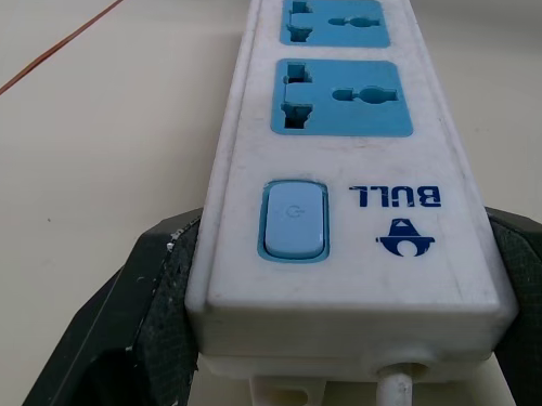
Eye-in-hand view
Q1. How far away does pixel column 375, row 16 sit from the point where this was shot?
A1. 13.7 cm

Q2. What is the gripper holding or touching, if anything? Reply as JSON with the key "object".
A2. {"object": "white power strip"}

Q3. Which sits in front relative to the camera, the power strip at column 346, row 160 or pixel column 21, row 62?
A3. the power strip at column 346, row 160

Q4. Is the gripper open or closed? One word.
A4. Closed

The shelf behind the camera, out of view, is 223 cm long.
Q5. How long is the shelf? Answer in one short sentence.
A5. The shelf is 223 cm long.

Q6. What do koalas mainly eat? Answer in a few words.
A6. Eucalyptus leaves

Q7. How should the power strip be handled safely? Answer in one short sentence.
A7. Grip it firmly by its plastic body and don't pull on the cord.

